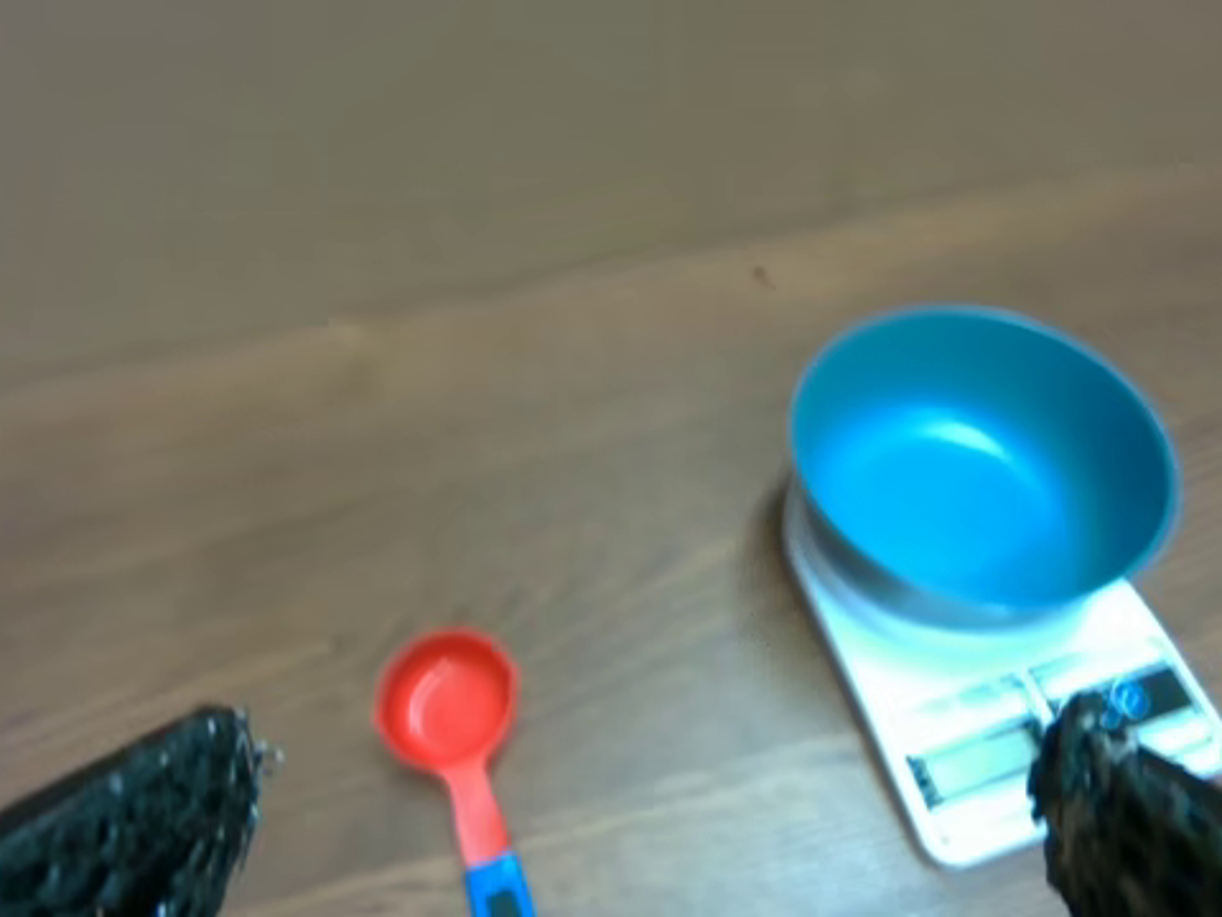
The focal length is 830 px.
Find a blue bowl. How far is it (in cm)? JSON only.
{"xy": [978, 444], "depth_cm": 44.2}
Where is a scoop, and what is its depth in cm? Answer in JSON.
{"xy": [446, 686], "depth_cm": 39.6}
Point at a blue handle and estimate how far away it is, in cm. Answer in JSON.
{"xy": [505, 877], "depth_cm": 34.2}
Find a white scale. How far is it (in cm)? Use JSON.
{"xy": [963, 691], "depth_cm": 38.1}
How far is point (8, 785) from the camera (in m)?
0.387
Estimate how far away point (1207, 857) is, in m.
0.068
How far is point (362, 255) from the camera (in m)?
0.546
